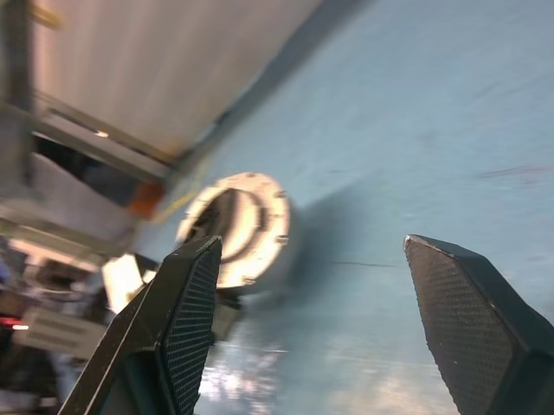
- Give the depth of the spot at pixel 464,258 relative to the camera. (in metres) Number only.
= 0.08
- Depth of the spot at pixel 192,257 from the viewer? (in metres) Number only.
= 0.08
- What's the depth to the spot at pixel 351,138? (in metres) Number only.
= 0.29
